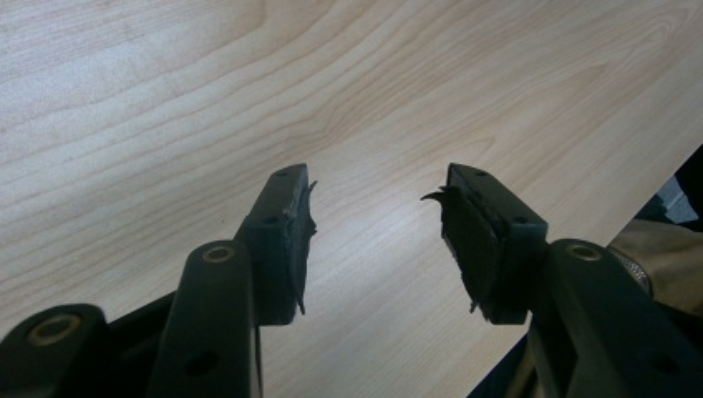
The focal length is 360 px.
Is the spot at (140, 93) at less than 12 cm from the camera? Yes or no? No
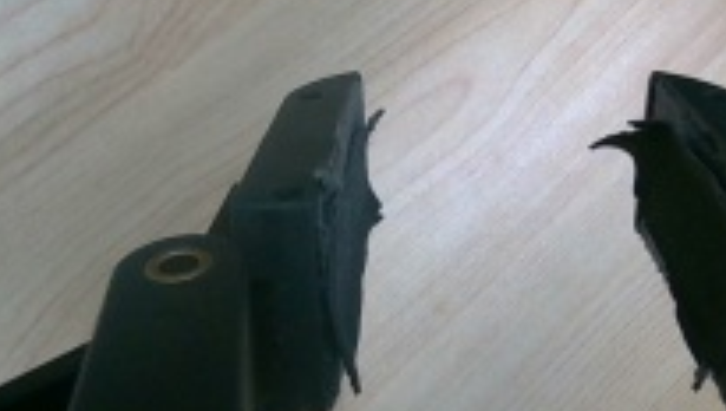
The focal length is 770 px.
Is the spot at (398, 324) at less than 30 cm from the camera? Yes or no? Yes
